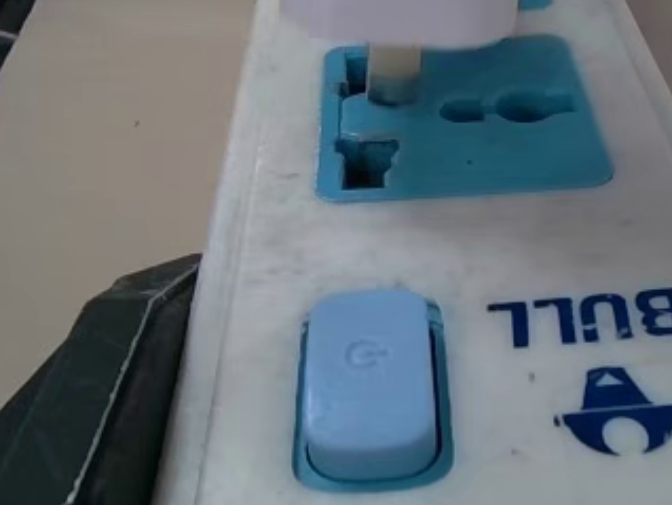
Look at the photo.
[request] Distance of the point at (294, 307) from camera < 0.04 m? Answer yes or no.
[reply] no
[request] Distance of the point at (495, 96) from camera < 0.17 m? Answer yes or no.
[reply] yes
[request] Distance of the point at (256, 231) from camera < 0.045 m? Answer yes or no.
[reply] no
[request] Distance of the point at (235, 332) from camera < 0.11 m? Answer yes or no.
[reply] yes
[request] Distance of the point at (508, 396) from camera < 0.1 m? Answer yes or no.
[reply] yes
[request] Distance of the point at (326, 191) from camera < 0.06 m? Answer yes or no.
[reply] no
